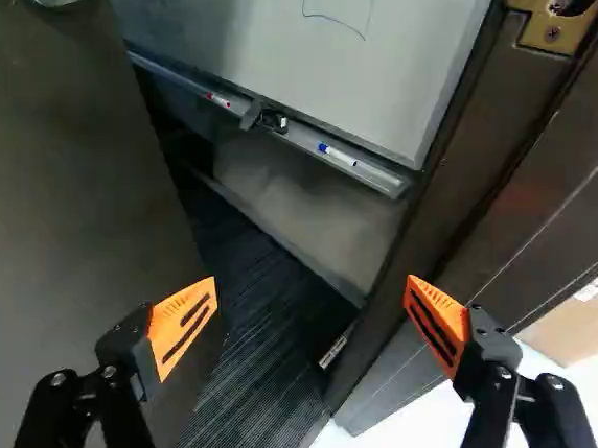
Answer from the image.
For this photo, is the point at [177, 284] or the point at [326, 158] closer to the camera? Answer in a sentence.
Of the point at [177, 284] and the point at [326, 158], the shallower in depth is the point at [177, 284].
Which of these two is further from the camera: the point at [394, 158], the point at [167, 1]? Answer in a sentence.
Checking the point at [394, 158] against the point at [167, 1], the farther from the camera turns out to be the point at [167, 1].
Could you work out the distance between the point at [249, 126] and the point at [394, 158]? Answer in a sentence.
The segment joining the point at [249, 126] and the point at [394, 158] has a length of 41.4 cm.
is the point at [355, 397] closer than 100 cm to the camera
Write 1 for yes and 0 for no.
1
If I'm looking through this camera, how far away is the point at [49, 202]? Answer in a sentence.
Looking through the camera, the point at [49, 202] is about 27.9 cm away.
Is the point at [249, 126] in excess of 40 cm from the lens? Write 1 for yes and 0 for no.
1
